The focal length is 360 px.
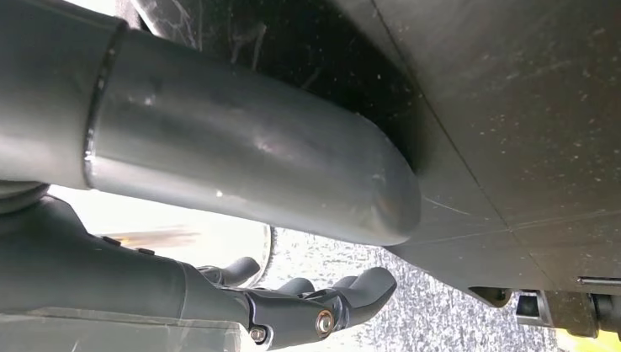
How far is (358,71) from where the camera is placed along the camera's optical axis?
2.51 inches

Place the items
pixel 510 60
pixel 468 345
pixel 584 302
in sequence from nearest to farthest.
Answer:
1. pixel 510 60
2. pixel 584 302
3. pixel 468 345

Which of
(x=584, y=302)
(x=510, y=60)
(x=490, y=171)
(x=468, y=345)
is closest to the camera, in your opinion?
(x=510, y=60)

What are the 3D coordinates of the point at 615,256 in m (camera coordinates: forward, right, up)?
(0.099, 0.082, -0.022)

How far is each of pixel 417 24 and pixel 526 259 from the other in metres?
0.10

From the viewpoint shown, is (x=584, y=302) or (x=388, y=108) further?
(x=584, y=302)

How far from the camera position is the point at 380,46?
5.9 centimetres

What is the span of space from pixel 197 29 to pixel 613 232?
0.10 metres

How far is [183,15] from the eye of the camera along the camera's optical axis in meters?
0.07

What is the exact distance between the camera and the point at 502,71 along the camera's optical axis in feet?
0.18

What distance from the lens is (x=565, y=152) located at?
2.61 inches

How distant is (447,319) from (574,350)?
0.18 m

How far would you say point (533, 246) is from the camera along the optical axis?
0.341ft

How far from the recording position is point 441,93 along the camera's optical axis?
0.06 metres

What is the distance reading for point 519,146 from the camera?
0.07 m

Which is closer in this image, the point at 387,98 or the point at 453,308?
the point at 387,98

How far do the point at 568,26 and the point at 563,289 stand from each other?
0.13 meters

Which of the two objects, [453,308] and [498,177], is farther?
[453,308]

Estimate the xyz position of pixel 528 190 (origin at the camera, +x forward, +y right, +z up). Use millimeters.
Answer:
(79, 47, -3)

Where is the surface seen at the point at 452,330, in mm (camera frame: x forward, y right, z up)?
(649, 254, -277)

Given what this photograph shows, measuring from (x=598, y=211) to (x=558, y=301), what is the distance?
0.316 ft

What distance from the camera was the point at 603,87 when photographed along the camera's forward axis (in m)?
0.05
